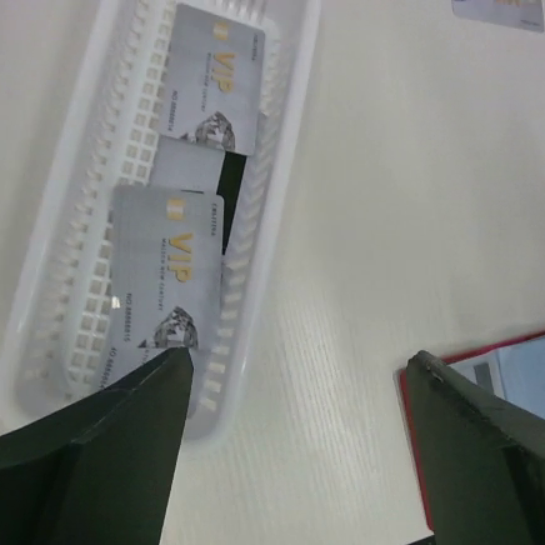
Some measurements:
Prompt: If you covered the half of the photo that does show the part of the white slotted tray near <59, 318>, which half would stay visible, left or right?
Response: right

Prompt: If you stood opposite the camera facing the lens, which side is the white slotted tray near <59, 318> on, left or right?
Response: right

